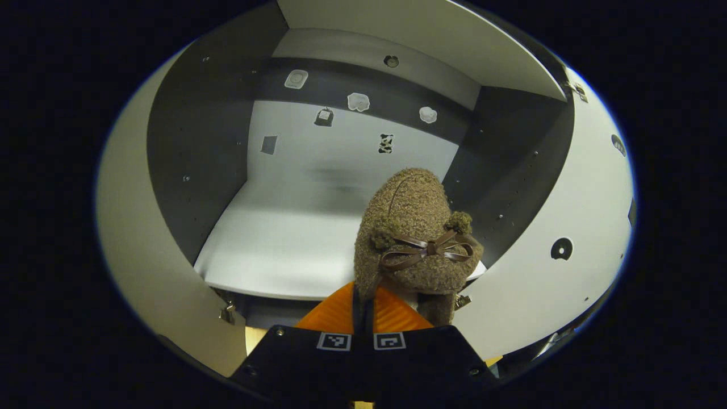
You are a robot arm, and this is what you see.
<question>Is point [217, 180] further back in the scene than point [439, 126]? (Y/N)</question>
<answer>N</answer>
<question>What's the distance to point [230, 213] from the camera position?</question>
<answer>23.5 centimetres</answer>
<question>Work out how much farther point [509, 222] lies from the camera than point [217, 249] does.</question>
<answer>8.1 centimetres</answer>
